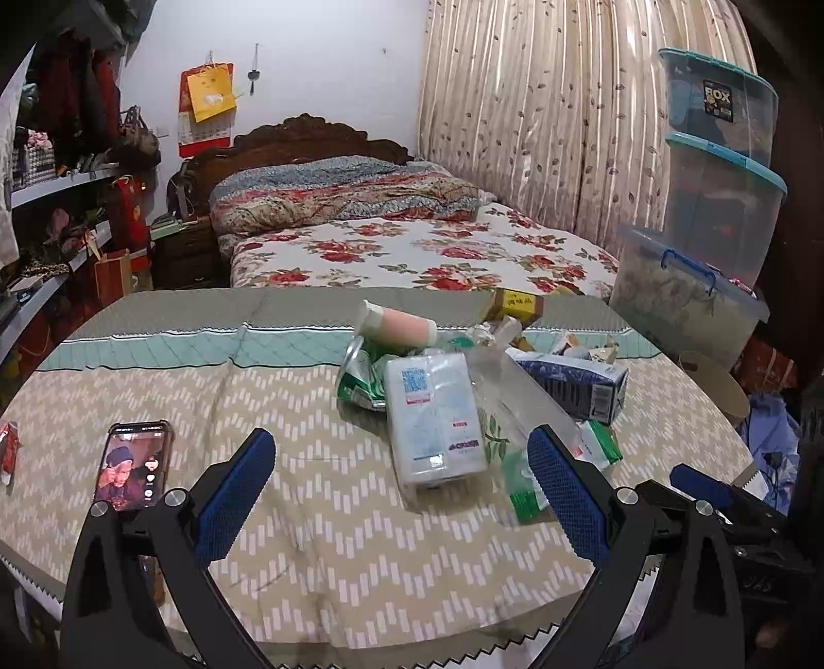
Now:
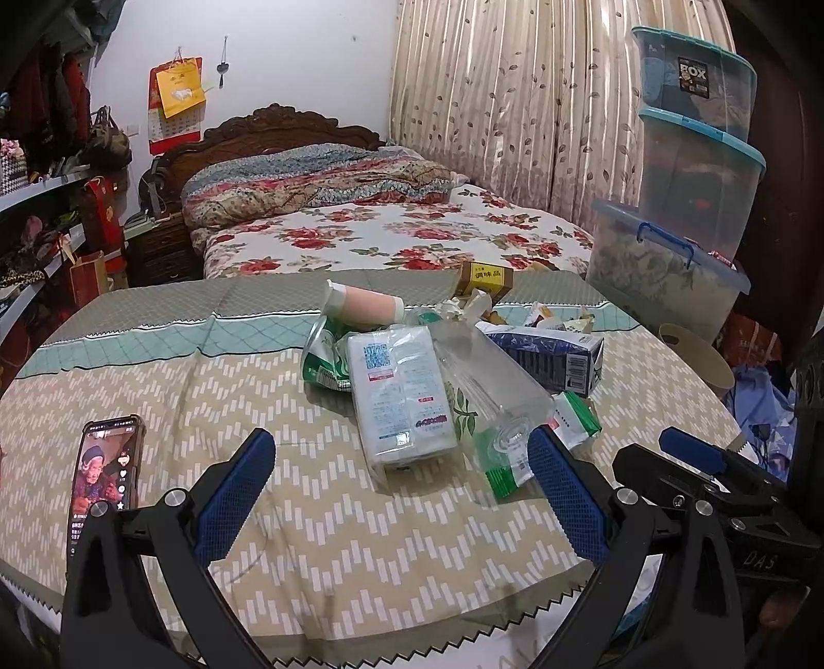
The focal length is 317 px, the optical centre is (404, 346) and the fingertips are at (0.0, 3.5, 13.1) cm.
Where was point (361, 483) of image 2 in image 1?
[391, 500]
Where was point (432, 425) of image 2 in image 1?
[465, 449]
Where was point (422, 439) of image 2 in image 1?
[454, 462]
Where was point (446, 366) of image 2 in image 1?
[477, 390]
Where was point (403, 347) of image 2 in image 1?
[440, 372]
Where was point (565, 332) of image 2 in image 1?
[591, 362]
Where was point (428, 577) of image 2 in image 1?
[451, 591]
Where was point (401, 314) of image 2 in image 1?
[435, 337]
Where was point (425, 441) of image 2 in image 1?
[457, 464]
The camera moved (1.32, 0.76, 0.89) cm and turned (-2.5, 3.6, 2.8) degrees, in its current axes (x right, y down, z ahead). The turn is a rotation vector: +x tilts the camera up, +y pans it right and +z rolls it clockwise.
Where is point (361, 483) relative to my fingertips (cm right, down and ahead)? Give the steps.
Same point in image 1: (391, 500)
Lens distortion: too large to triangulate
Depth ~ 21.0 cm
Right of the camera ~ -3.1 cm
Down from the camera ~ 9.8 cm
From the fingertips = (right, down, depth) - fingertips = (-3.1, 9.8, 21.0) - (0.0, 3.5, 13.1) = (-3.1, 6.3, 7.9) cm
Between the fingers? no
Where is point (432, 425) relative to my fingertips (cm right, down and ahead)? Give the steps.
Same point in image 1: (465, 449)
Lens distortion: too large to triangulate
Depth ~ 20.5 cm
Right of the camera ~ 1.9 cm
Down from the camera ~ 5.3 cm
From the fingertips = (right, down, depth) - fingertips = (1.9, 5.3, 20.5) - (0.0, 3.5, 13.1) = (1.9, 1.8, 7.4) cm
Between the fingers? no
